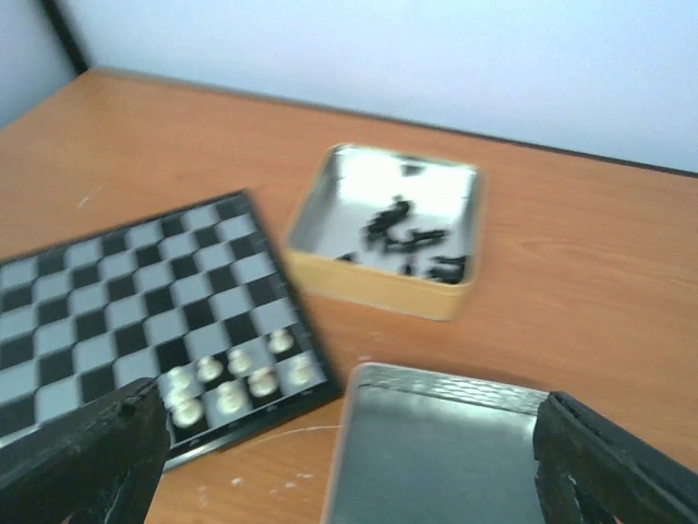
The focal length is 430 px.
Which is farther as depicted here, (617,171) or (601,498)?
(617,171)

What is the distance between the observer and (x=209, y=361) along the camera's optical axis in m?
0.371

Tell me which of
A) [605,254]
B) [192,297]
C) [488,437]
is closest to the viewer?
[488,437]

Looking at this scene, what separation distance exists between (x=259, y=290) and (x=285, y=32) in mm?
421

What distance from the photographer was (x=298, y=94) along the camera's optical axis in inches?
27.64

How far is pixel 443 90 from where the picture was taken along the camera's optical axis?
622mm

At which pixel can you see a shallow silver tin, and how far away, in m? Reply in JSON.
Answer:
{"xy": [436, 459], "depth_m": 0.337}

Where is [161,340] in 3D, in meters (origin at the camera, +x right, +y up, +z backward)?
(-0.170, -0.073, -0.386)

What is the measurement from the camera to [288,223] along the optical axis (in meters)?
0.506

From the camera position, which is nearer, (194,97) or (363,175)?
(363,175)

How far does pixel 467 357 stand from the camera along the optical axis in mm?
397

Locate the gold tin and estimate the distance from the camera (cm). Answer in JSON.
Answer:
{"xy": [376, 288], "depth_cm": 40.9}

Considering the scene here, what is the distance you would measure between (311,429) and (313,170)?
0.337m

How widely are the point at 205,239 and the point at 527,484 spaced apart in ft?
1.245

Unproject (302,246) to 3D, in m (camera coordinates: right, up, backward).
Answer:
(-0.050, 0.015, -0.471)

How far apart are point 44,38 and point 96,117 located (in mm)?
213

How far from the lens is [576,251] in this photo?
480 millimetres

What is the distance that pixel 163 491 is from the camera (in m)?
0.323

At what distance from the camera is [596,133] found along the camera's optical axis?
60.4 centimetres
